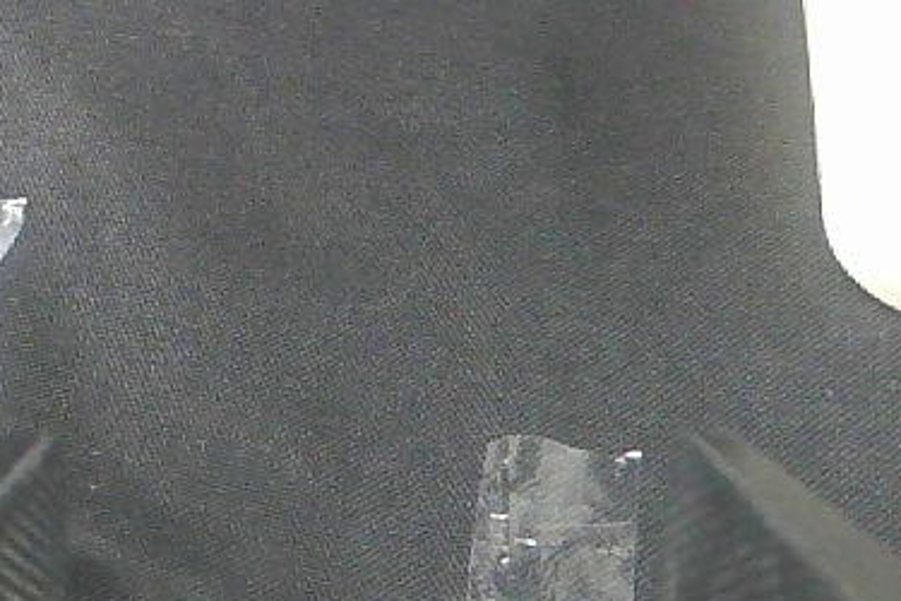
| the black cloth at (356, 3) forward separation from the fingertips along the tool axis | 33.7 cm |
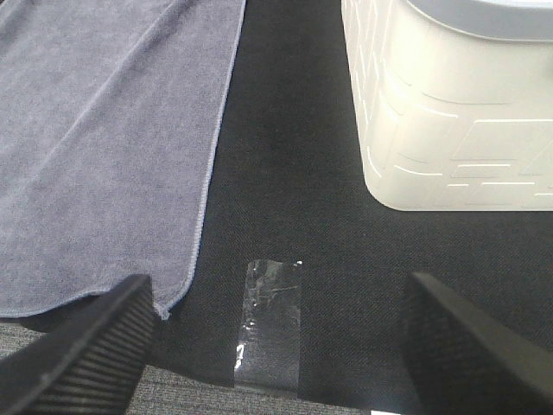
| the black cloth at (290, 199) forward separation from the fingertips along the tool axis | 25.0 cm |
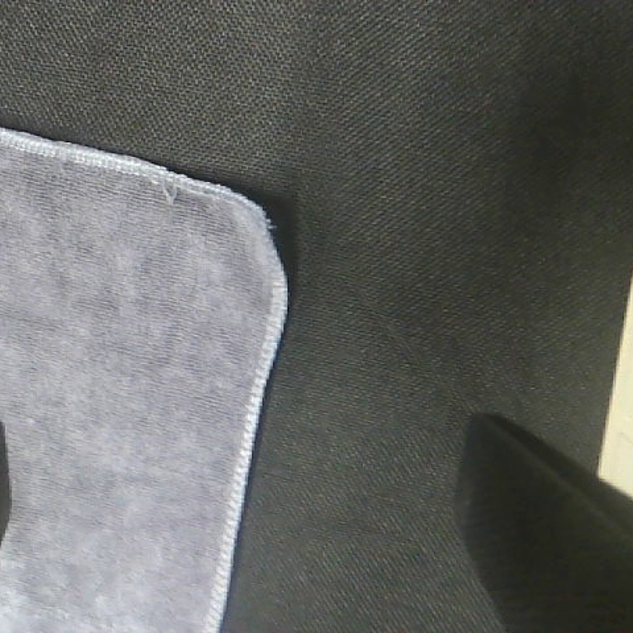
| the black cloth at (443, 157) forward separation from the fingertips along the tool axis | 12.7 cm |
